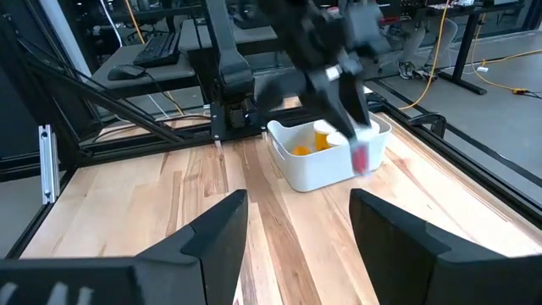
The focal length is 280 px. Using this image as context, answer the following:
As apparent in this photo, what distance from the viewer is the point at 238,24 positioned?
104.3cm

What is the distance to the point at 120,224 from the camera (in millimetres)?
437

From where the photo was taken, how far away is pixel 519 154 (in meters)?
1.81

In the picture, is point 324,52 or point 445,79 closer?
point 324,52

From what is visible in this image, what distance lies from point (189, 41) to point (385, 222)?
97.4cm

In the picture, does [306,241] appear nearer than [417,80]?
Yes

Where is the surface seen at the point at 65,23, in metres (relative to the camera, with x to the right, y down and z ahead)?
(-2.088, -1.282, 2.680)

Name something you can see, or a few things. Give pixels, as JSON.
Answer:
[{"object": "small red bottle", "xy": [360, 158]}]

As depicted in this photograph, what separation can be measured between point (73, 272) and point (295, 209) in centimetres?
41.0

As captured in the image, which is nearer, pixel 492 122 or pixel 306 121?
pixel 306 121

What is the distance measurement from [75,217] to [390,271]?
0.54 m

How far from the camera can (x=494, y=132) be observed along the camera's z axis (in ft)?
6.73

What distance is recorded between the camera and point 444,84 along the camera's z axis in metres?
2.92

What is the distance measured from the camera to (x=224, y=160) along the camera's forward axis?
56.4cm

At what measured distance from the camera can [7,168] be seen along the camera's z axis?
0.58 meters

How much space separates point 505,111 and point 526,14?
2879mm

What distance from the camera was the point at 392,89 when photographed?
289.9cm

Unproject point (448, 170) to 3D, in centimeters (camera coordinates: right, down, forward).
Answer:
(30.1, 3.1, 47.9)
